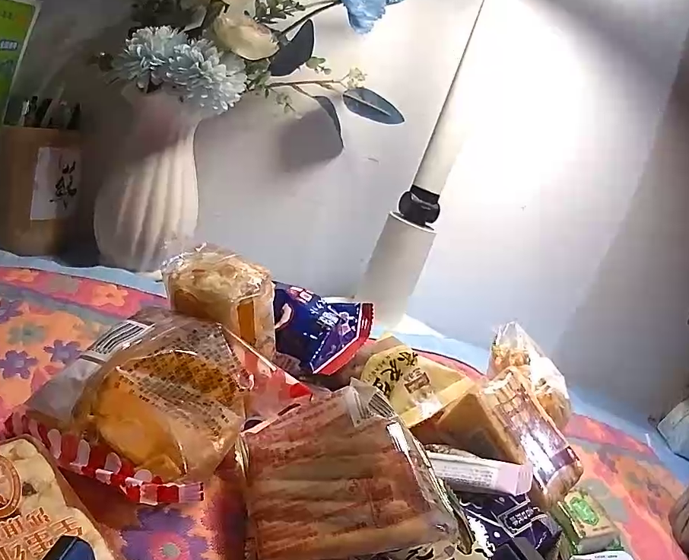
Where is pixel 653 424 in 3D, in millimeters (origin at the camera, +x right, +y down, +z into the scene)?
(472, 176, 572)

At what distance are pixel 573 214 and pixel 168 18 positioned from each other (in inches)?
17.85

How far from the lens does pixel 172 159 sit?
1.206 feet

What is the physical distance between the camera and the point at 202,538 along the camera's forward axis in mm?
158

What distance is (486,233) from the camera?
49.7 cm

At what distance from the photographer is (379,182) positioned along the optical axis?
473 mm

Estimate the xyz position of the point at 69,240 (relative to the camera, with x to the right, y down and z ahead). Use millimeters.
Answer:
(-263, -54, 405)

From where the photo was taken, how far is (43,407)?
154mm

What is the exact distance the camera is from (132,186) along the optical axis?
14.01 inches

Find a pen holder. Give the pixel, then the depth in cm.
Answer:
(33, 189), 35.5 cm

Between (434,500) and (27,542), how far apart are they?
0.434 feet

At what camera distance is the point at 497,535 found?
0.511 feet

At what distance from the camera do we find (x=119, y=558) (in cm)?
13.3

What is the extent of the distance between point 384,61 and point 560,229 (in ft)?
0.86

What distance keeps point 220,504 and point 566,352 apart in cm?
50.4

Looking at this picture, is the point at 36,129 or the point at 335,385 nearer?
the point at 335,385

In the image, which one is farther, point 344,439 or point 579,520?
point 579,520

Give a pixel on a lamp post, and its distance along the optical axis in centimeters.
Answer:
(436, 158), 39.7 centimeters

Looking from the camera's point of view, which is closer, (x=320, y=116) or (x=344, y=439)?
(x=344, y=439)

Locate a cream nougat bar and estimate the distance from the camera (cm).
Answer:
(18, 523), 9.9 cm
